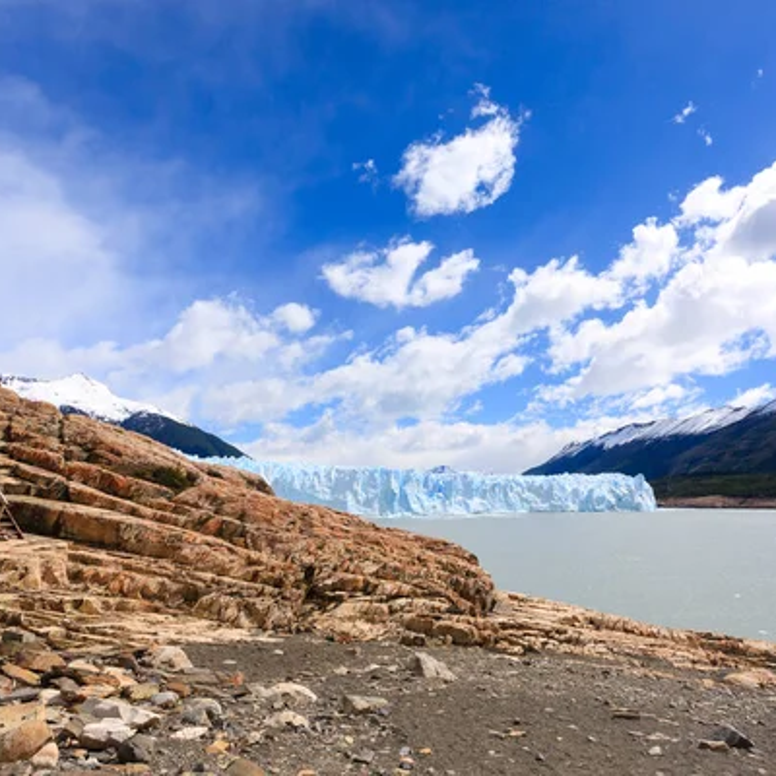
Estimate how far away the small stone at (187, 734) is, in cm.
686.7
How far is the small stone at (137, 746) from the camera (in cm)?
596.5
